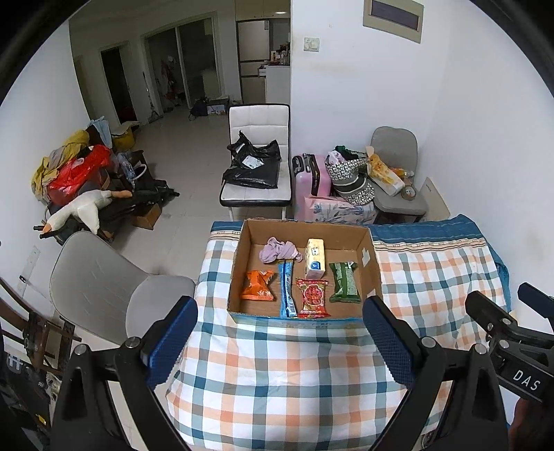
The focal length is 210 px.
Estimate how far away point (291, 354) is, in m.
0.414
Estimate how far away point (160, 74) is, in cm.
301.0
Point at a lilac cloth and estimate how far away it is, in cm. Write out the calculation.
Location: (279, 250)
Opposite edges: (259, 251), (296, 248)
Apparent span = √((296 - 259)² + (251 - 248)²) = 37 px
Physical span ≈ 9.7 cm
Distance from the camera = focal length · physical span / apparent span = 210 · 9.7 / 37 = 55.1 cm
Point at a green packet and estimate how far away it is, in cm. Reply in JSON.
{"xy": [343, 283], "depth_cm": 49.1}
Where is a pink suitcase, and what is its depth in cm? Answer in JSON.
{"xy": [308, 173], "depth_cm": 122.5}
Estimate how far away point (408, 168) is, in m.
1.259
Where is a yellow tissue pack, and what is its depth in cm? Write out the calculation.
Location: (316, 258)
Opposite edges: (314, 238), (315, 279)
Apparent span = √((315 - 314)² + (279 - 238)²) = 41 px
Physical span ≈ 10.5 cm
Distance from the camera = focal length · physical span / apparent span = 210 · 10.5 / 41 = 53.8 cm
